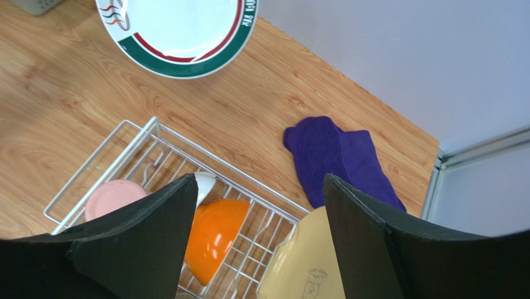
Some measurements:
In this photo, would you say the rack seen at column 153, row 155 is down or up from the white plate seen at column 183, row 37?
down
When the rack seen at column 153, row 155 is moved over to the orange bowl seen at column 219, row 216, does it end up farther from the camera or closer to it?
closer
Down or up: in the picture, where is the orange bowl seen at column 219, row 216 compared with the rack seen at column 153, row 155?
down
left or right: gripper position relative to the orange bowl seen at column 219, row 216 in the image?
right
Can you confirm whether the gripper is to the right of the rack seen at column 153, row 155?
yes
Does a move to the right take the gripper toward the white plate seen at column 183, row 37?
no
